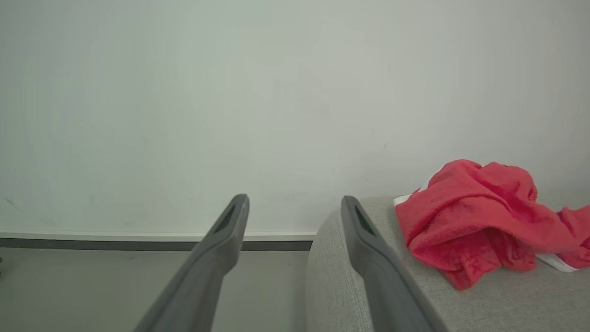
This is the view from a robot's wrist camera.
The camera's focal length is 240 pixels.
Depth reading at point <211, 164>? A rough figure will do.
Somewhere near 608 millimetres.

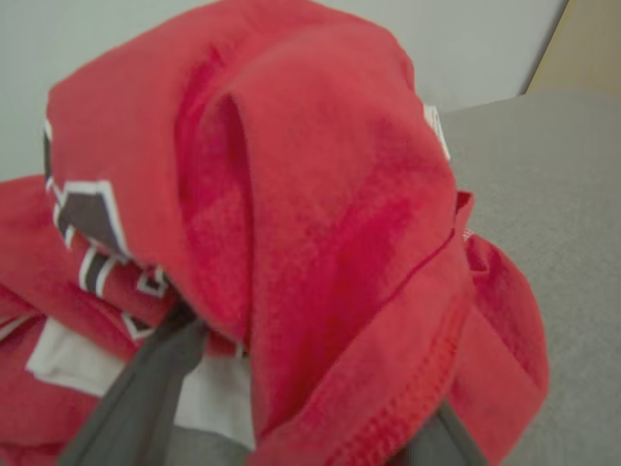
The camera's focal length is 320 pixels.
Depth reading at point <431, 95>? A rough figure will do.
Somewhere near 727 millimetres.

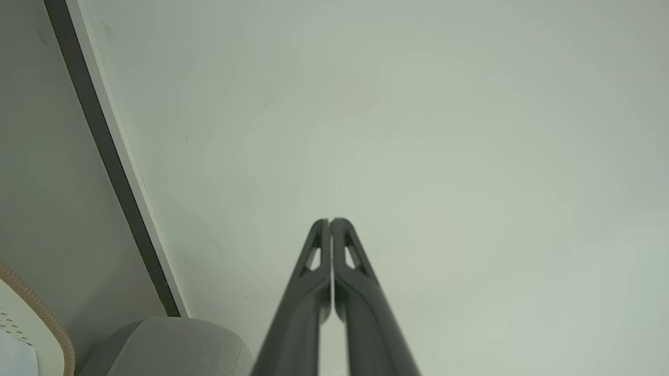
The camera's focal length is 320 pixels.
Depth reading at point <507, 172>? A rough figure will do.
Somewhere near 692 millimetres.

